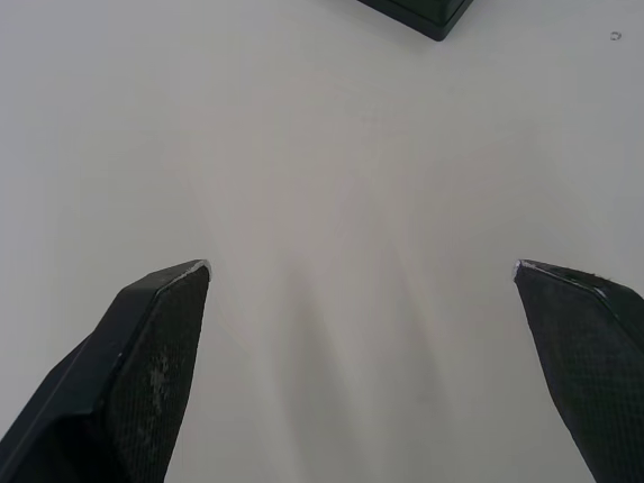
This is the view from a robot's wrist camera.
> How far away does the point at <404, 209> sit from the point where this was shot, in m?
0.154 m
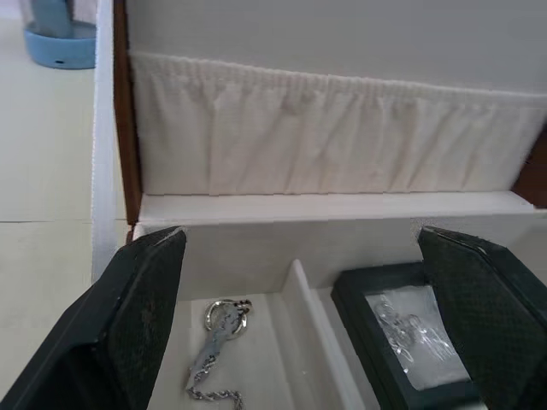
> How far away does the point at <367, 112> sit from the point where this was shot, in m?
0.154 m
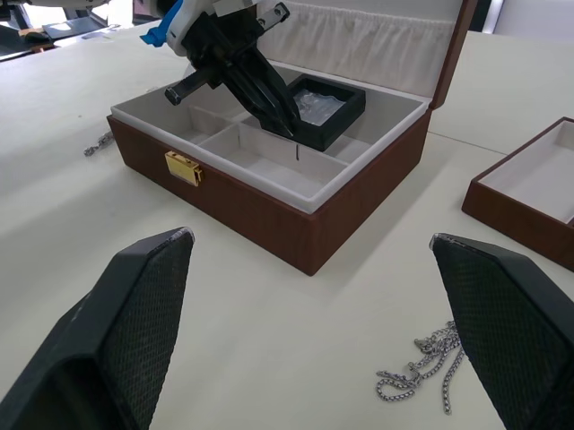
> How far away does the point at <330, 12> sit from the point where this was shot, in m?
0.329 m
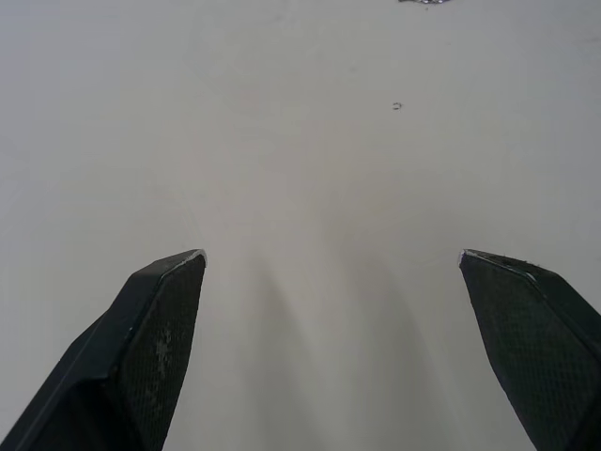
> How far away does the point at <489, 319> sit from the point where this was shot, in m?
0.085 m
